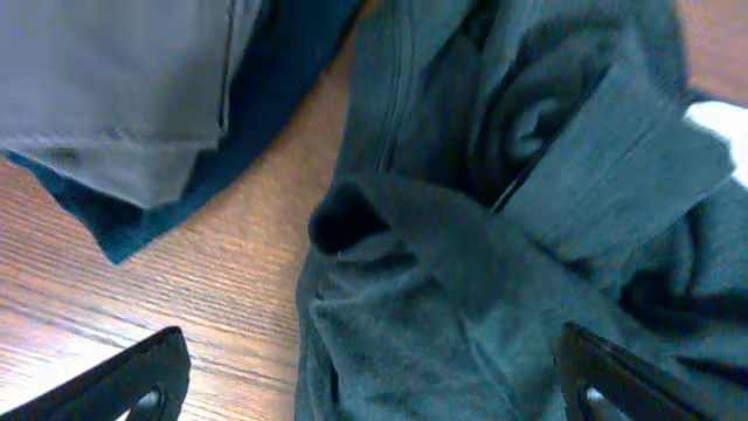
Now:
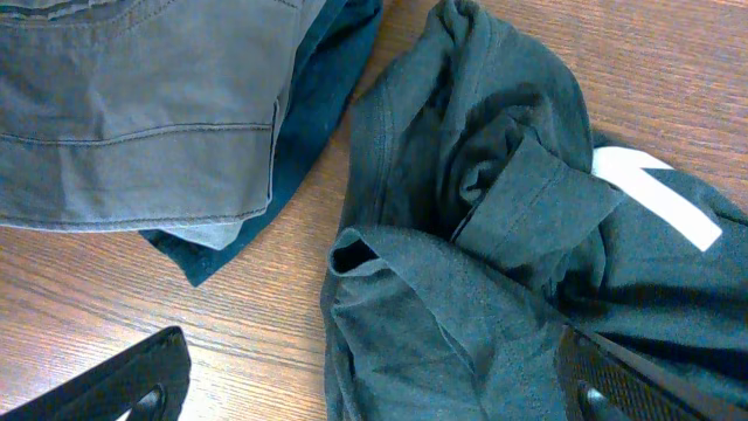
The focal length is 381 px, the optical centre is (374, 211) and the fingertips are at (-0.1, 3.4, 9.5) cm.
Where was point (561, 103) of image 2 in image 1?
[647, 34]
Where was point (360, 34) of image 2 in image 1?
out of view
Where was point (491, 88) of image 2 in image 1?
[555, 5]
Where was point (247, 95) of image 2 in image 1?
out of view
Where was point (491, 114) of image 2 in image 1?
[555, 39]
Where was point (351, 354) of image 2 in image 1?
[334, 374]
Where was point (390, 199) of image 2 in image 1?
[401, 158]
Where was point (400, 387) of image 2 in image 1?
out of view
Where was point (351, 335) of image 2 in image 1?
[336, 344]
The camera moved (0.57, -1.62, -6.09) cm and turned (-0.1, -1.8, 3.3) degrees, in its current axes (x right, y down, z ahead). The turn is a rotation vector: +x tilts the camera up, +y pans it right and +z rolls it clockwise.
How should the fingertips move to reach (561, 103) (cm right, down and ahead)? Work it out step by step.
Match in image 1: (647, 34)
Lens distortion: small
Without the rotation = (647, 34) rotated by (0.1, 1.8, -3.3) degrees = (655, 13)
Shift in x = 655 - 561 = 94 px
Pixels from centre = 655 - 374 = 281 px
Depth = (focal length * move right - pixels from centre * move ahead) / shift = (381 * 0.57 - 281 * (-6.09)) / 94 = (217.17 - (-1711.29)) / 94 = 1928.46 / 94 = 20.5 cm
Right of the camera = (x - centre x) * depth / focal length = (561 - 374) * 20.5 / 381 = 10.1 cm
Down from the camera = (y - centre y) * depth / focal length = (103 - 211) * 20.5 / 381 = -5.8 cm
Offset = (right, down, depth) - fingertips = (10.1, -5.8, 20.5) - (-0.1, 3.4, 9.5) = (10.2, -9.2, 11.0) cm
Is that point where the fingertips would close? no
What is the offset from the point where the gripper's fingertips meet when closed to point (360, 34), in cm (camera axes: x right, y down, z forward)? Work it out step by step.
Match in image 1: out of view, so can't triangulate
Depth by eye ~ 21.0 cm
Right of the camera = (x - centre x) * depth / focal length = (360 - 374) * 21.0 / 381 = -0.8 cm
Down from the camera = (y - centre y) * depth / focal length = (34 - 211) * 21.0 / 381 = -9.8 cm
Offset = (right, down, depth) - fingertips = (-0.8, -9.8, 21.0) - (-0.1, 3.4, 9.5) = (-0.7, -13.2, 11.5) cm
Is that point where the fingertips would close? no
